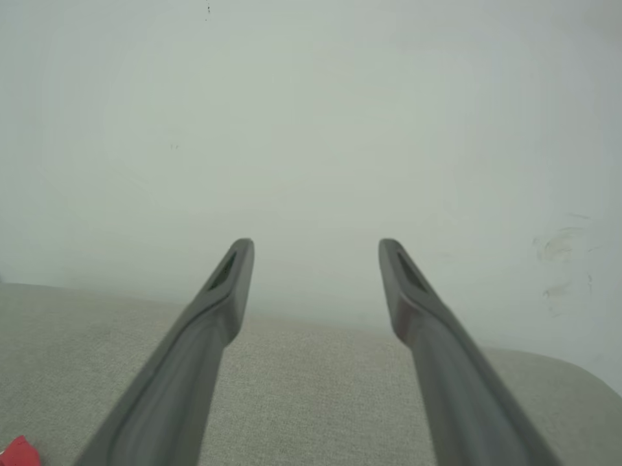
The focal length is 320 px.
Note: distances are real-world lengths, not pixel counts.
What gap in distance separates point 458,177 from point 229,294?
577 millimetres

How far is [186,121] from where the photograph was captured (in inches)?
25.24

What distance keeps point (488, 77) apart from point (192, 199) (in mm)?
607

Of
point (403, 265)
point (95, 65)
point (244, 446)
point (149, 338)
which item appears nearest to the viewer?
point (403, 265)

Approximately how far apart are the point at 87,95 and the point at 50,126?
5.37 inches

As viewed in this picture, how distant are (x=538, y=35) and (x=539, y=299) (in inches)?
18.31

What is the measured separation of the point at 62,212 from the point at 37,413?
0.62 metres

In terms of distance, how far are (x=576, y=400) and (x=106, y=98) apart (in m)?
0.95

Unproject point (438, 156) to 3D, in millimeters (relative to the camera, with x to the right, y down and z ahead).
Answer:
(228, -137, 567)

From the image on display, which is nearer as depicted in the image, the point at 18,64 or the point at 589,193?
the point at 589,193

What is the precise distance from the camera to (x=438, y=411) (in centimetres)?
6.6

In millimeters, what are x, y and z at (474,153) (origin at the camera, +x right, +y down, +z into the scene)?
(286, -140, 554)

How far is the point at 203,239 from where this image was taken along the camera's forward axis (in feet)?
2.34

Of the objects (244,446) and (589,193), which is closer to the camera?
(244,446)

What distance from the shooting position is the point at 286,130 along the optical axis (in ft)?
1.99

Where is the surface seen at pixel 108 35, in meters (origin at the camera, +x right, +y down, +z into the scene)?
(-0.409, -0.400, 0.621)

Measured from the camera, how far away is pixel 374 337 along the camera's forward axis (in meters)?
0.48

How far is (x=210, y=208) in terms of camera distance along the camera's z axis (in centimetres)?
68.8

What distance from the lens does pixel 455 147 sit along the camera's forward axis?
1.828ft

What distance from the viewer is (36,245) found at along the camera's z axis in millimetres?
838

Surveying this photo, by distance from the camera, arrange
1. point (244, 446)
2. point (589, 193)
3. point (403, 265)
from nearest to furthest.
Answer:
point (403, 265)
point (244, 446)
point (589, 193)

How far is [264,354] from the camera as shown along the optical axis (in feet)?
1.40
